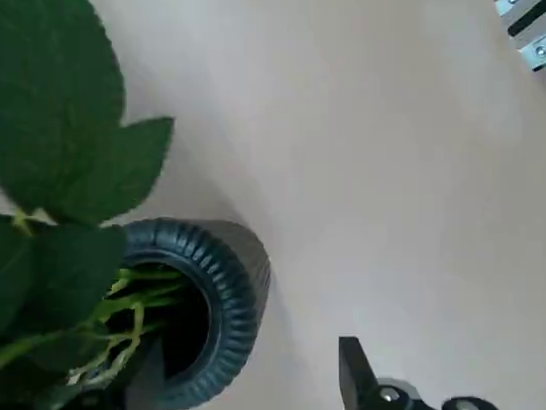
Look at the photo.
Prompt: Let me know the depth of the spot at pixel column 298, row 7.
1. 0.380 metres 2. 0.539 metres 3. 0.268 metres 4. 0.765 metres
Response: 1

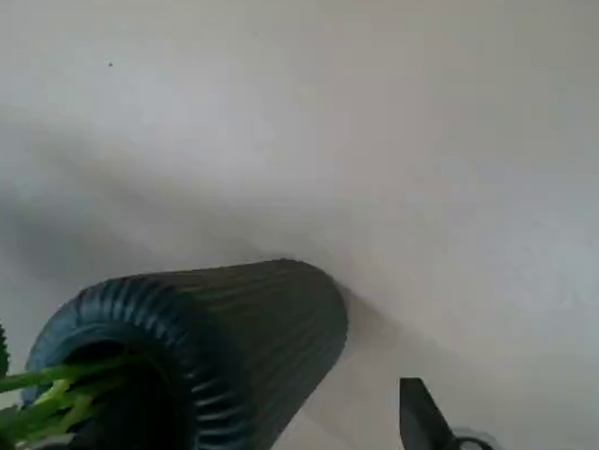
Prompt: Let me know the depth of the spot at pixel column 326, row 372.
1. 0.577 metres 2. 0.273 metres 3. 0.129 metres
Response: 2

